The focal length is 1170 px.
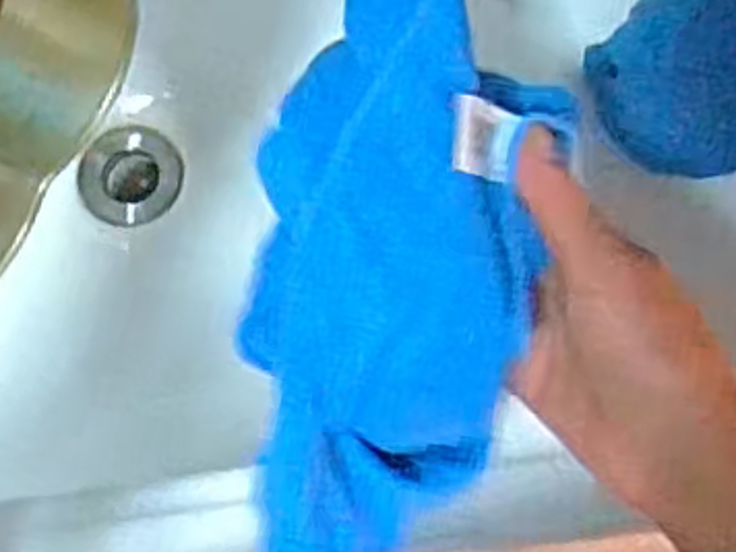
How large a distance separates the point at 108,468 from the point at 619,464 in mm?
385

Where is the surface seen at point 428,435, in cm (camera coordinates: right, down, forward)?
(2.2, 5.8, 42.5)

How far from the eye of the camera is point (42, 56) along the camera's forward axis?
1.294 feet

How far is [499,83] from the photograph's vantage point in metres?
0.451

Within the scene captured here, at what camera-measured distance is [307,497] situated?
0.435 meters

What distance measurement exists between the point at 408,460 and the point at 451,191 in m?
0.102

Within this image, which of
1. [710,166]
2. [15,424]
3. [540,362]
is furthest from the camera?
[15,424]

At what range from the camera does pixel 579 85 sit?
1.916 feet

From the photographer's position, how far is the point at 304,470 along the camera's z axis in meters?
0.429

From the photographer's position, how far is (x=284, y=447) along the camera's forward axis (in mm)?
425

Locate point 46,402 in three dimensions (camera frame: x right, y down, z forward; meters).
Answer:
(-0.191, 0.075, 0.701)

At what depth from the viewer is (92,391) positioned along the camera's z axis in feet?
2.325

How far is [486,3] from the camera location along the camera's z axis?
0.600 metres

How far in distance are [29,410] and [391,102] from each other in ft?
1.256

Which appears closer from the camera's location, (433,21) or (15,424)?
(433,21)

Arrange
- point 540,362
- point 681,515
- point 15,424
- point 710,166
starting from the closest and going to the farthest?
point 681,515 < point 540,362 < point 710,166 < point 15,424

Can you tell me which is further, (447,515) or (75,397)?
(75,397)

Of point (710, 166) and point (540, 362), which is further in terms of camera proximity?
point (710, 166)

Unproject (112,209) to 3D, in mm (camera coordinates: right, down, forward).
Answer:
(-158, -41, 725)

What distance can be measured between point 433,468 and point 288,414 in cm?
5.8

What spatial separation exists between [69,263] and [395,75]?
14.64 inches

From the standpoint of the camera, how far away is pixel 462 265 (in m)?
0.401

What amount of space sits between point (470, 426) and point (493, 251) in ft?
0.223
